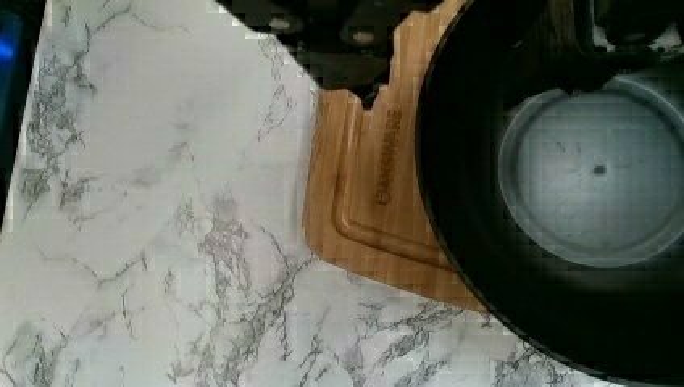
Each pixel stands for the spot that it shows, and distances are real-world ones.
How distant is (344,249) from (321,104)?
0.08 m

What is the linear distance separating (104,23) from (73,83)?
42mm

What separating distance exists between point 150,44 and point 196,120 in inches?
2.28

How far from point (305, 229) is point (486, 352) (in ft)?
0.36

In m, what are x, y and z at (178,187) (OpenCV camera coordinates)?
(-0.099, 0.000, 0.288)

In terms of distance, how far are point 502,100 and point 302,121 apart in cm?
10.8

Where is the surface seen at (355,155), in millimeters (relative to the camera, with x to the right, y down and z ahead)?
(3, -17, 253)

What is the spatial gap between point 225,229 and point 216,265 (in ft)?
0.07

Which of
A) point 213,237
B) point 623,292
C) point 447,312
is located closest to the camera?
point 623,292

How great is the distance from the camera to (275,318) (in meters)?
0.27

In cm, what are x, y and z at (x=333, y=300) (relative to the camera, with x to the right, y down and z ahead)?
(-0.9, 6.0, 26.5)

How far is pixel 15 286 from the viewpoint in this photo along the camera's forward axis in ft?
0.98

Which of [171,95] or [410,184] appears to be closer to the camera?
[410,184]

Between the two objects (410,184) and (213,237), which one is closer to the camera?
(410,184)

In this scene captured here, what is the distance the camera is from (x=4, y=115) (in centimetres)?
31.2

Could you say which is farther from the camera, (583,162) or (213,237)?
(213,237)

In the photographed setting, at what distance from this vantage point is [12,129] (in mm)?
312

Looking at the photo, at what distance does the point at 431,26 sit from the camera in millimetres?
258

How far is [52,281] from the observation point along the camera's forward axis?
0.29 meters

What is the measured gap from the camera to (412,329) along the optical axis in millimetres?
257

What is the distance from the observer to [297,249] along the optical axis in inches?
10.69

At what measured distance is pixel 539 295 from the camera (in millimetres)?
216

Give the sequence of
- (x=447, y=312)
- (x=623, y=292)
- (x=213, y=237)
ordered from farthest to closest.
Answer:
(x=213, y=237)
(x=447, y=312)
(x=623, y=292)
